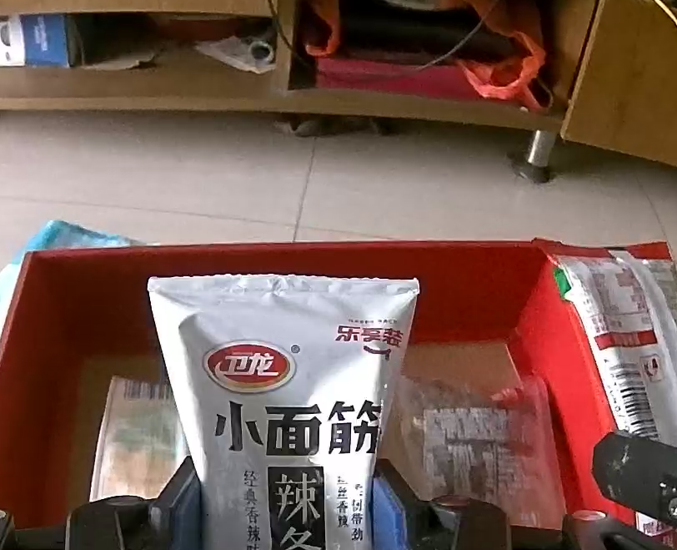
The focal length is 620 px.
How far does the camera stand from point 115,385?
0.263 meters

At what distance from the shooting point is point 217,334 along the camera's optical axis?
150 mm

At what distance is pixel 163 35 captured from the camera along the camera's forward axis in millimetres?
971

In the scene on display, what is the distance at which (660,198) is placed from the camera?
100.4 centimetres

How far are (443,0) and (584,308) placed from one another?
0.787 meters

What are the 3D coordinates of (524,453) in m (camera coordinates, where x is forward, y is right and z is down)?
(0.290, 0.093, 0.086)

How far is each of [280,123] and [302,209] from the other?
0.697 ft

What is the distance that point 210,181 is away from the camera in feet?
2.951

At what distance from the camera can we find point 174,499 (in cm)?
11.1

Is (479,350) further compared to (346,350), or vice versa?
(479,350)

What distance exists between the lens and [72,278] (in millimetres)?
291

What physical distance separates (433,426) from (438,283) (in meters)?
0.078

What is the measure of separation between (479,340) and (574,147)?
842mm

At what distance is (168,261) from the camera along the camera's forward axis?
296mm

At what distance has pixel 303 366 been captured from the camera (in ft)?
0.492

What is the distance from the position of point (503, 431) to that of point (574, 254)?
144 mm

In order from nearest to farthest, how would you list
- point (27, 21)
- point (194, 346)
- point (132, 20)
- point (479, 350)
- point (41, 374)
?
point (194, 346) < point (41, 374) < point (479, 350) < point (27, 21) < point (132, 20)

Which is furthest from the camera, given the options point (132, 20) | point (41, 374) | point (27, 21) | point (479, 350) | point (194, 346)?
point (132, 20)

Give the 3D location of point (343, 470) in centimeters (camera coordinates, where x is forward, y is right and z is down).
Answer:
(14.1, 0.2, 4.5)

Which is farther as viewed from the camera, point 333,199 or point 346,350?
point 333,199

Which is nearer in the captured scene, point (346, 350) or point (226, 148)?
point (346, 350)

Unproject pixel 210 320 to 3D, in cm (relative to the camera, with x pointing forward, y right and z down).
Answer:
(15.2, -3.2, 1.1)

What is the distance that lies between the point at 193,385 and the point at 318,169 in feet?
2.684
